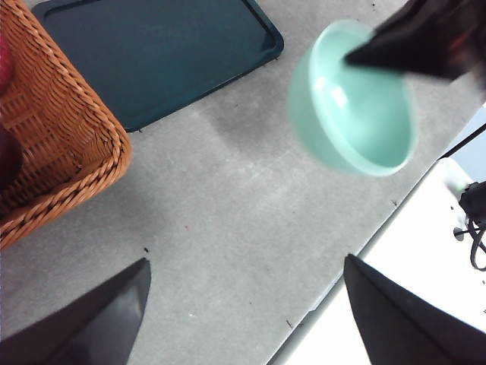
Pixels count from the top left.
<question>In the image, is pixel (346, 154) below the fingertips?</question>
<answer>no</answer>
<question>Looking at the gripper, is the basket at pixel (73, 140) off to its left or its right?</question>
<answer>left</answer>
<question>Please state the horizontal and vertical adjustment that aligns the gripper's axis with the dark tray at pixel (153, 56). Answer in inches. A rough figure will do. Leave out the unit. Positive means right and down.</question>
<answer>-4, -3</answer>
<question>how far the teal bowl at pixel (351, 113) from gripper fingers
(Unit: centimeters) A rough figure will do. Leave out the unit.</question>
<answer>25</answer>
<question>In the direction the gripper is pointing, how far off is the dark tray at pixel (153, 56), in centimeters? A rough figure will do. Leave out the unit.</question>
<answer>31</answer>
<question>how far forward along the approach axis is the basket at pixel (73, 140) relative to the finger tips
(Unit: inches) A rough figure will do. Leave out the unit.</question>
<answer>8</answer>
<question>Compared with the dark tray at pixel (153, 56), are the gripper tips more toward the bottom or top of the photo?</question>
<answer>bottom</answer>
